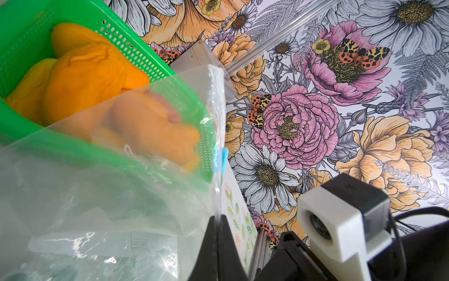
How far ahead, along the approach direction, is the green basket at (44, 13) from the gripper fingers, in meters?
0.181 meters.
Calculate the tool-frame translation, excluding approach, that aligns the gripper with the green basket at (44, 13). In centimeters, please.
Left by 22.2 centimeters / up by 12.8 centimeters.
